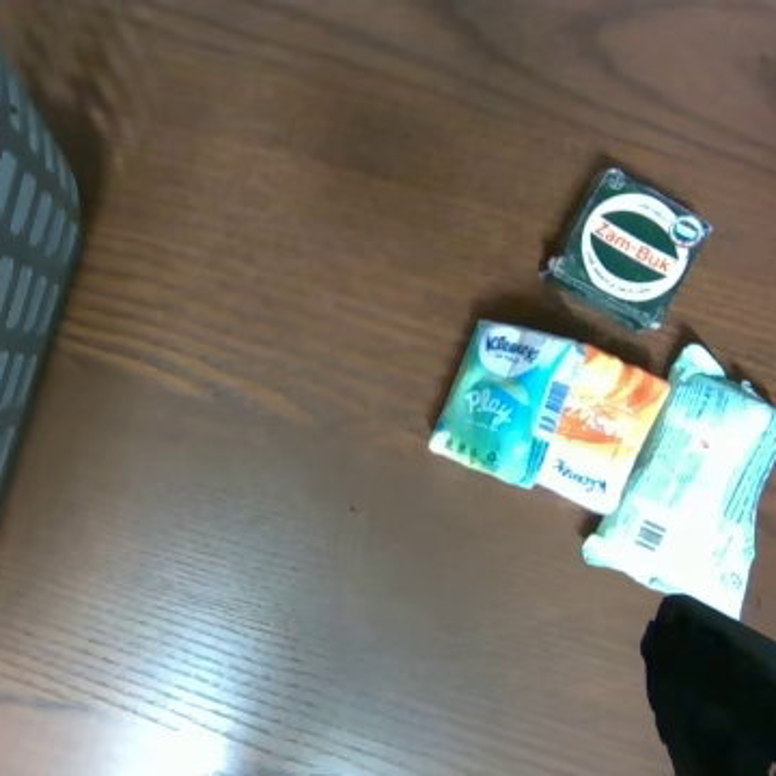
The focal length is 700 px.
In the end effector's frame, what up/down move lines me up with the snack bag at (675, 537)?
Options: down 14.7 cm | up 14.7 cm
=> down 14.7 cm
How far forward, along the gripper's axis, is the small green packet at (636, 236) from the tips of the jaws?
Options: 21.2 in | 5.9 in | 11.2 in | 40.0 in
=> 11.2 in
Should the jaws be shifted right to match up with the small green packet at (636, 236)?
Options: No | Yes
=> Yes
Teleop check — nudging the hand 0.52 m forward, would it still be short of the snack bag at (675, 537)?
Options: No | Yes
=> No
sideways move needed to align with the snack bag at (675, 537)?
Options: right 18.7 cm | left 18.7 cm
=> right 18.7 cm
